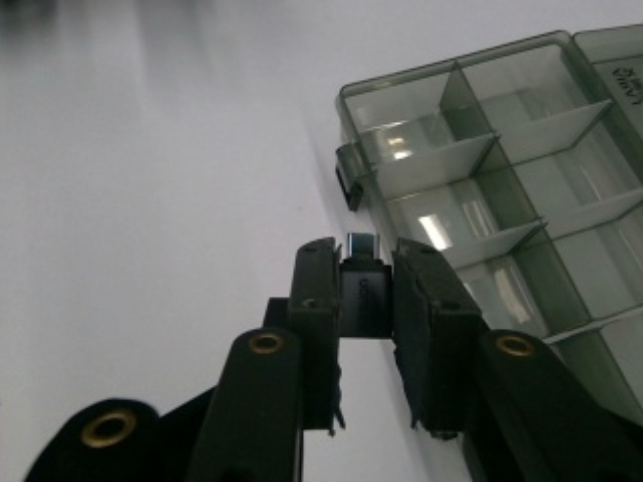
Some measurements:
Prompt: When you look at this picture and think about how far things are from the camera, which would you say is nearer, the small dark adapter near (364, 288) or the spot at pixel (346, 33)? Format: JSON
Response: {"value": "small dark adapter near (364, 288)"}

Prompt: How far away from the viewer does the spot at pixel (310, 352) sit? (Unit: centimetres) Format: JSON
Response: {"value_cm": 7.5}

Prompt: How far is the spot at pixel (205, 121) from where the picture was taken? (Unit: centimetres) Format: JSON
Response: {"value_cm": 26.9}

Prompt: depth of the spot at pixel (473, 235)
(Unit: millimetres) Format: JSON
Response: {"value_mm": 235}

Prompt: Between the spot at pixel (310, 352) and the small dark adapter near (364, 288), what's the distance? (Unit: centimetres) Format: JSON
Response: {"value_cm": 2.8}

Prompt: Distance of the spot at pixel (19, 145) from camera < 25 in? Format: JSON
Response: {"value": true}

